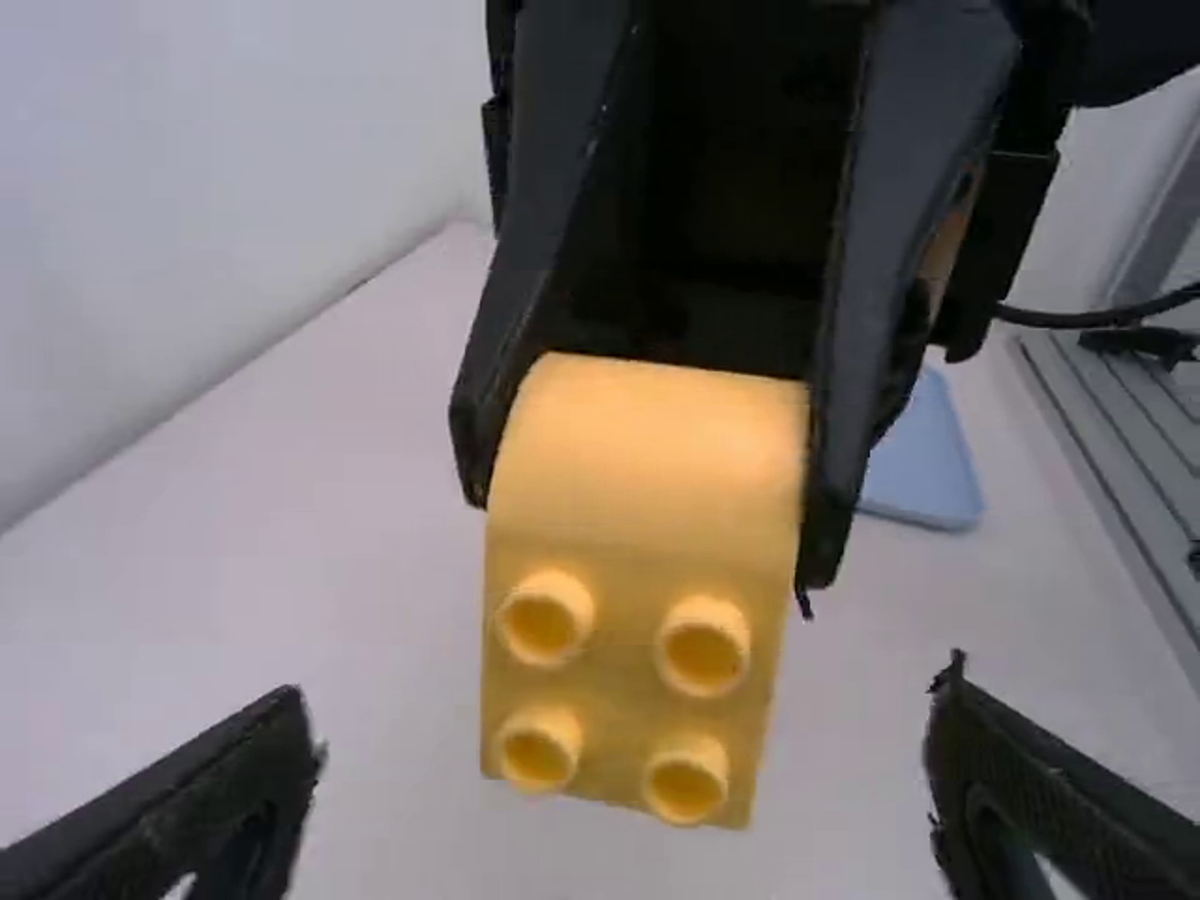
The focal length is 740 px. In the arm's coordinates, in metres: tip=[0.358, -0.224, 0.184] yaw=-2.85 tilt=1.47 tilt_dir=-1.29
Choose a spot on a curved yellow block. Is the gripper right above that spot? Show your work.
Curved yellow block: pixel (647, 471)
Going straight down, the gripper lands at: (619, 722)
Error right in the image ≈ 0.000 m
Error up in the image ≈ 0.001 m
Image right, in the arm's axes = (cos(yaw), sin(yaw)) = (cos(-2.85), sin(-2.85)) = (-0.958, -0.287)
Image up, in the arm's axes = (-sin(yaw), cos(yaw)) = (0.287, -0.958)
Move = error right × image right + error up × image up = 0.000 × (-0.958, -0.287) + 0.001 × (0.287, -0.958) = (0.000, -0.001) m
New position = tip + move = (0.358, -0.224) + (0.000, -0.001) = (0.358, -0.225) m
Length of the move = √(0.000² + (-0.001)²) = 0.001 m
Lined up (within 0.02 m)? 0.001 < 0.02, so yes
